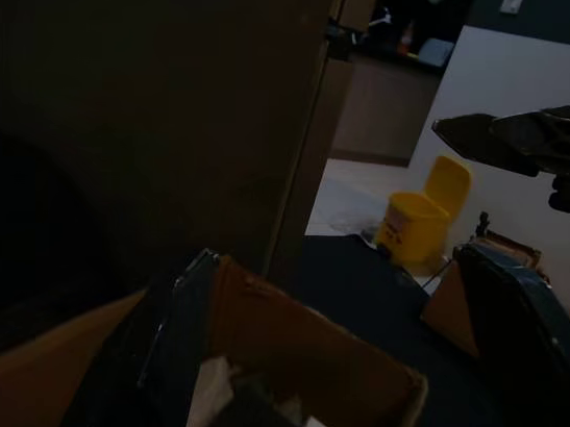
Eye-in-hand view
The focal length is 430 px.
Along the camera's viewing axis, the point at (241, 285) is 61.8cm out.
The distance between the lens and the point at (97, 378) is 7.0cm.
The z-distance from the camera to the point at (153, 388) is 7.2cm.
The distance between the camera and the point at (300, 401) comes out to 59.6cm.
